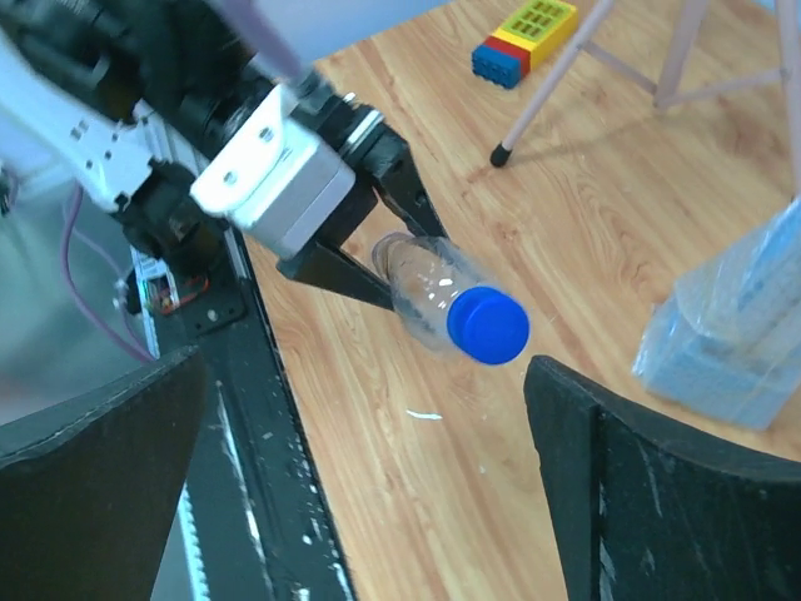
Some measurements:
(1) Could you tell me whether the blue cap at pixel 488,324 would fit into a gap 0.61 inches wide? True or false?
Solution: false
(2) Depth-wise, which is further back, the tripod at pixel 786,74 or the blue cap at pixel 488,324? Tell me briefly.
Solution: The tripod is further away.
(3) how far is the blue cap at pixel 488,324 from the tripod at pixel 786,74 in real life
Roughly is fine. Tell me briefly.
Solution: Around 16 inches, point to point.
